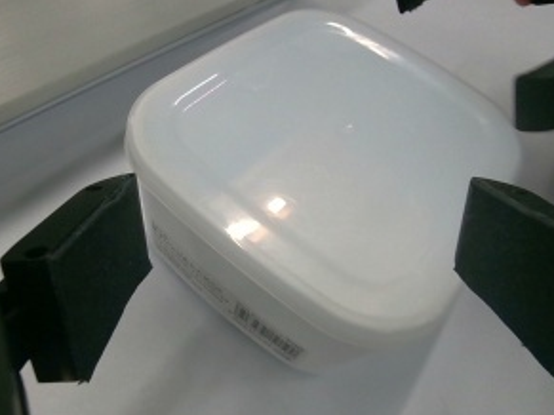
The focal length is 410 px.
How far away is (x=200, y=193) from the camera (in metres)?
0.12

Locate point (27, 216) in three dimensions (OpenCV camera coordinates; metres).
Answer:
(-0.103, 0.004, 0.169)

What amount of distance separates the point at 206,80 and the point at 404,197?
0.253 feet

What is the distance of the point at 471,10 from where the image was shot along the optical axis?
1.219ft

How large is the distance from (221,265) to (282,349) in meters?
0.04

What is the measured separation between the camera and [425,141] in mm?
150

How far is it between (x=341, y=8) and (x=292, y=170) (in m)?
0.25

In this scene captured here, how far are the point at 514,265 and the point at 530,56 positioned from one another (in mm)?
343

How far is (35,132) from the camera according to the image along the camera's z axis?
7.63 inches

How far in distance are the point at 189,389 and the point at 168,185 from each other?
0.248 ft

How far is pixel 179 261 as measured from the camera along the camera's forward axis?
0.497 feet

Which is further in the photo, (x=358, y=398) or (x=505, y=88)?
(x=505, y=88)

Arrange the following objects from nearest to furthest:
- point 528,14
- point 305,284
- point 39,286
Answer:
point 39,286 < point 305,284 < point 528,14

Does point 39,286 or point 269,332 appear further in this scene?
point 269,332

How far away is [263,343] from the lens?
151 millimetres

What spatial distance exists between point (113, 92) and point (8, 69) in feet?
0.16

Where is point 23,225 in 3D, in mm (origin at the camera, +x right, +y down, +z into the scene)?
(-103, 7, 166)

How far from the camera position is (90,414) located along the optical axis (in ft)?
0.44

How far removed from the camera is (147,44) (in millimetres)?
228

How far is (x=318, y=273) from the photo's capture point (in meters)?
0.11

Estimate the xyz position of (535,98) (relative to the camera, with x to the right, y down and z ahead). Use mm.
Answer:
(74, -31, 117)

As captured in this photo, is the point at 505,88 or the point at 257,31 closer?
the point at 257,31

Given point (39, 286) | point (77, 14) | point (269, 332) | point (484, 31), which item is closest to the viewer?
point (39, 286)
